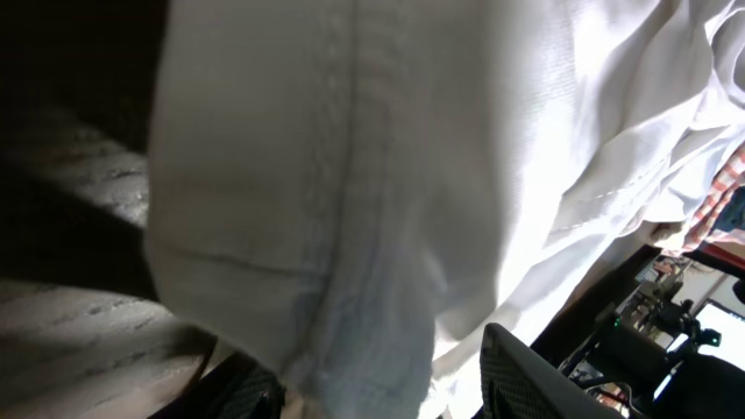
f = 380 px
pointing at the white fabric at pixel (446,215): required horizontal and vertical move
[A] 1.1 cm to the right; 4.8 cm down [B] 1.1 cm to the right; 4.8 cm up

[B]

The white fabric is how far from the camera?
[A] 1.6 cm [B] 3.0 cm [C] 5.4 cm

[C]

